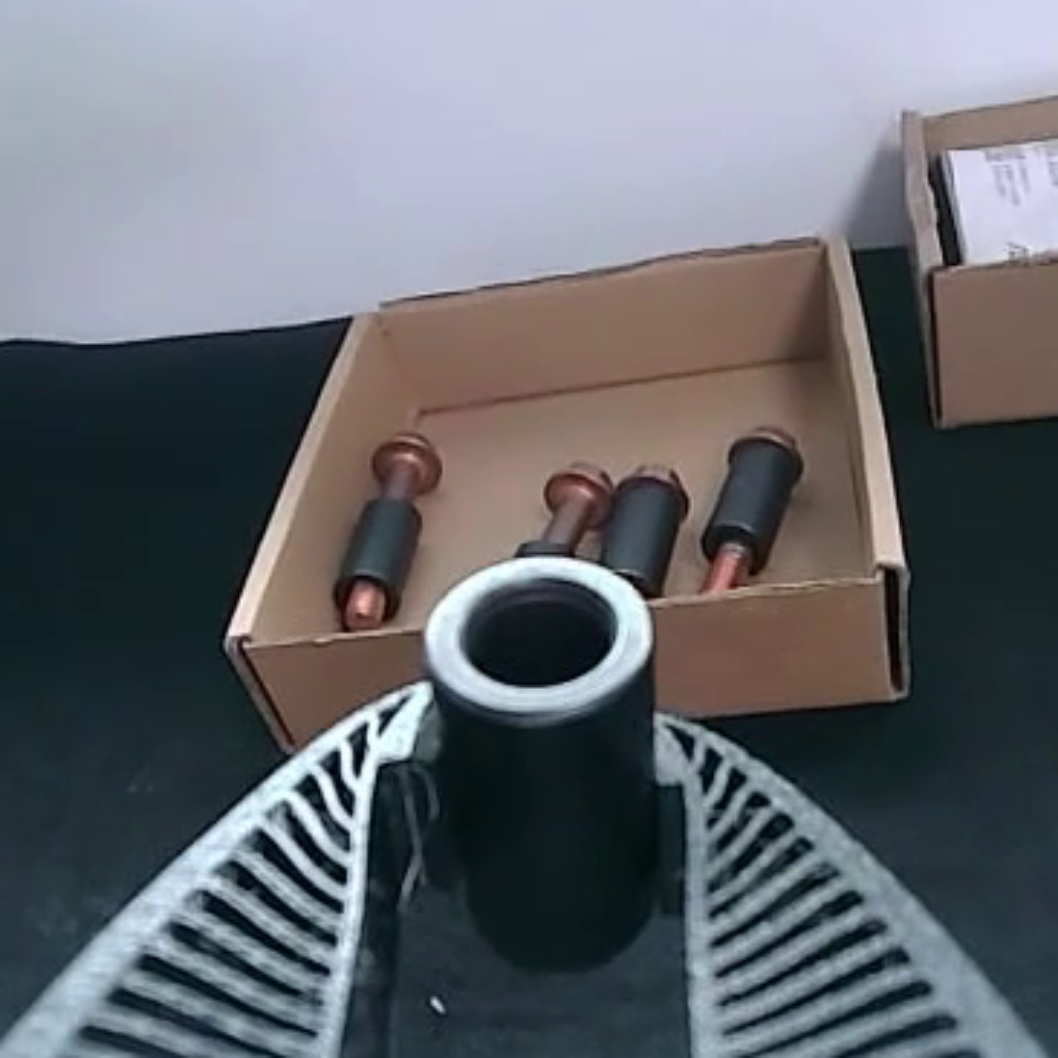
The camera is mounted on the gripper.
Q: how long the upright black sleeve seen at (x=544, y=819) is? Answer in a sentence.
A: The longest side of the upright black sleeve seen at (x=544, y=819) is approximately 4.1 centimetres.
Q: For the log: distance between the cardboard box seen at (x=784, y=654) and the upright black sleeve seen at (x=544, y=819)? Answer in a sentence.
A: The straight-line distance between the cardboard box seen at (x=784, y=654) and the upright black sleeve seen at (x=544, y=819) is 18.3 centimetres.
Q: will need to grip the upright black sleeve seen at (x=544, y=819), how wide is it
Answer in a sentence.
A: To fit around the upright black sleeve seen at (x=544, y=819), the fingers should spread 2.0 centimetres.
